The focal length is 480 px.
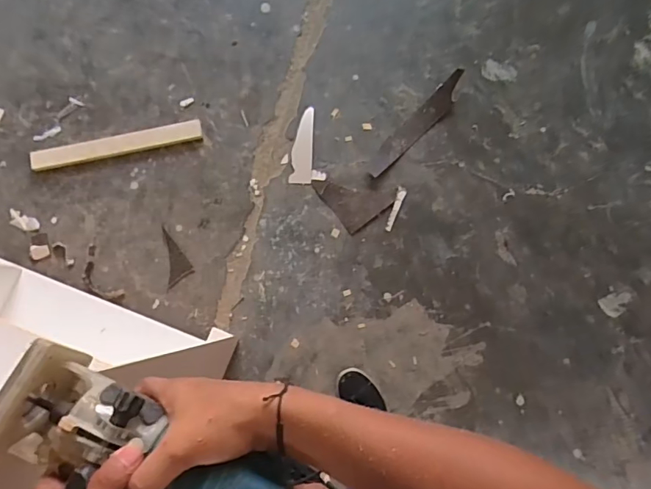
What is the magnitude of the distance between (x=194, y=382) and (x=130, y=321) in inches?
34.60

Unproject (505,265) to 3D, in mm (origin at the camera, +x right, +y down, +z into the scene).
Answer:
(490, 57, 1305)

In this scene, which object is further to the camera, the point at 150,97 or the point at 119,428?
the point at 150,97

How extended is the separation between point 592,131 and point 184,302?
1239 millimetres

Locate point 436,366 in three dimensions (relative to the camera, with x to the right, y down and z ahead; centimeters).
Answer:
(28.9, 31.7, 124.7)

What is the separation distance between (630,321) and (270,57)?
4.027 ft

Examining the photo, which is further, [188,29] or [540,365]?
[188,29]

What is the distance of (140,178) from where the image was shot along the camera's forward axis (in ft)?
4.430

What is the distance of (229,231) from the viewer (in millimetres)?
1323

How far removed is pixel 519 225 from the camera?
1318 mm

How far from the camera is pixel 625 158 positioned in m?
1.338

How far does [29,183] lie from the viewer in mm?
1354

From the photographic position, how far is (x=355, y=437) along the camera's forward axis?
0.319m

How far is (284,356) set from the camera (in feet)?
4.144

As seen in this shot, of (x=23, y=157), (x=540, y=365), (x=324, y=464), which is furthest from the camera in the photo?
(x=23, y=157)

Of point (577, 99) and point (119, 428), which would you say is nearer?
point (119, 428)

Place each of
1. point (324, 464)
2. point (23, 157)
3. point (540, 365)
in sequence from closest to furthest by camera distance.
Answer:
point (324, 464)
point (540, 365)
point (23, 157)

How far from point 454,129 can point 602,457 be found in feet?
3.110

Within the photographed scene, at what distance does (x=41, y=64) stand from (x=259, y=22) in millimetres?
658

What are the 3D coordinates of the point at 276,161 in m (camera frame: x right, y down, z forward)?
(-0.138, -0.233, 1.356)

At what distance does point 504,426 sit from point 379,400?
34.1 centimetres

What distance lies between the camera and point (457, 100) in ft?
4.535

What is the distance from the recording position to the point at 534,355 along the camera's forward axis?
123.5 centimetres
